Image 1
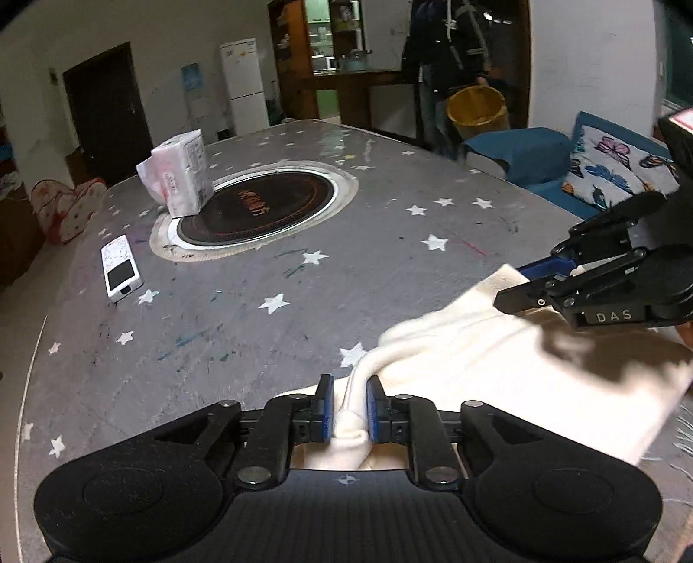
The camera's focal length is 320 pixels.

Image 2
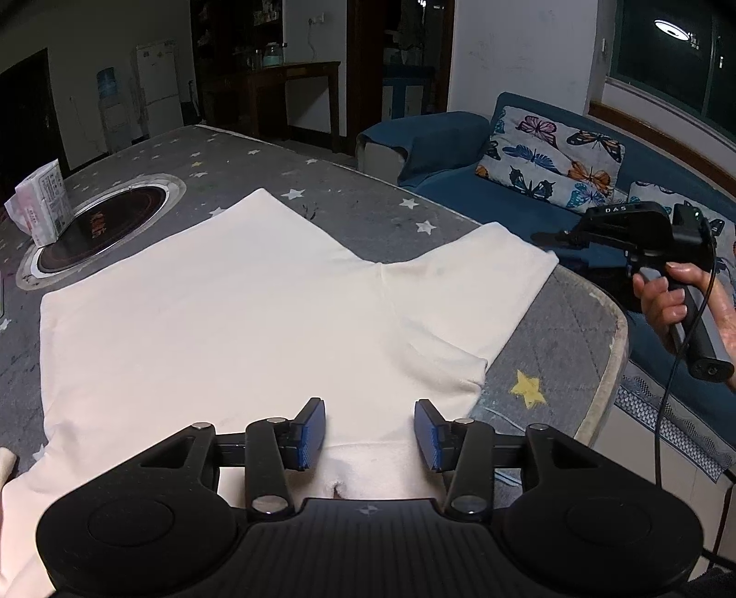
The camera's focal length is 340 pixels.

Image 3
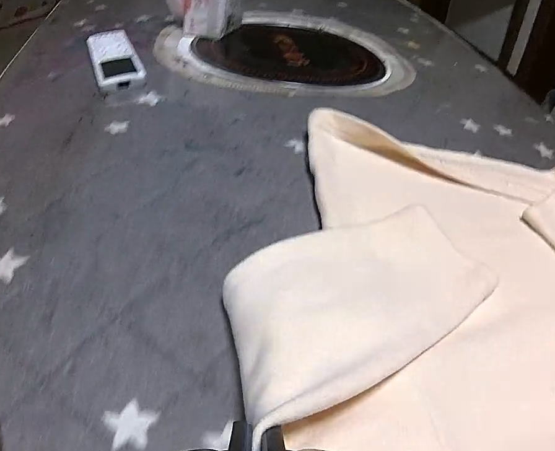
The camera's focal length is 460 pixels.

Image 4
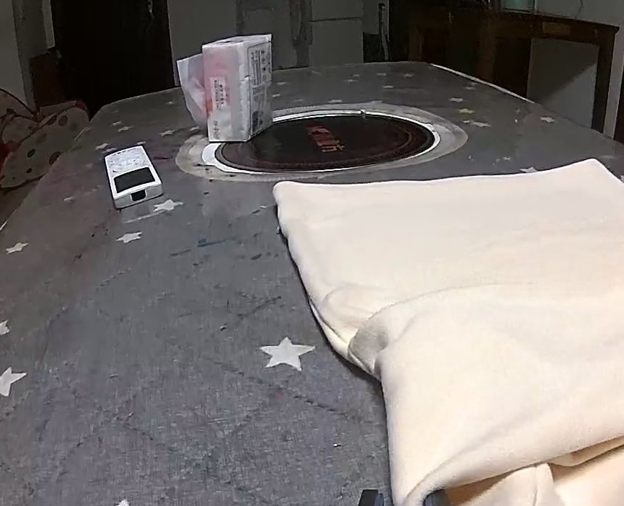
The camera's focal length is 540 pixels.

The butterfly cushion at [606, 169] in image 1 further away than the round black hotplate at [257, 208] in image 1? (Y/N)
Y
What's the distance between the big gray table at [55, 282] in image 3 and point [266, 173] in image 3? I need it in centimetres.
16.2 cm
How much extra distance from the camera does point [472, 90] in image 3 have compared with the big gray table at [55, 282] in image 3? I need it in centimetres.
30.2 cm
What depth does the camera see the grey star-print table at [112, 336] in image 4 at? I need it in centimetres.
27.6 cm
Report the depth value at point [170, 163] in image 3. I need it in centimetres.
32.6 cm
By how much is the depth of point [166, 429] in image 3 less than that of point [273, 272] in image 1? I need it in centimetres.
11.7 cm
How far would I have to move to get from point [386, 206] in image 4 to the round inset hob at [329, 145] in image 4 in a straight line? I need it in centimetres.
21.9 cm
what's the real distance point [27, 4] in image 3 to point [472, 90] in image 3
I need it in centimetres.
324.3 cm
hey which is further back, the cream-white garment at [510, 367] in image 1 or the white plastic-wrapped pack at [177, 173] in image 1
the white plastic-wrapped pack
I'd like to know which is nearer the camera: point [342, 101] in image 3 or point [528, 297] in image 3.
point [528, 297] in image 3
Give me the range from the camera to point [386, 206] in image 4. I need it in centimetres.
36.8 cm
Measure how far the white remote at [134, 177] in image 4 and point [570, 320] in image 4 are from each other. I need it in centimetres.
40.5 cm
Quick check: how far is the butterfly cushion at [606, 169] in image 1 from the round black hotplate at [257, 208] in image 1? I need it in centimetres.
147.5 cm
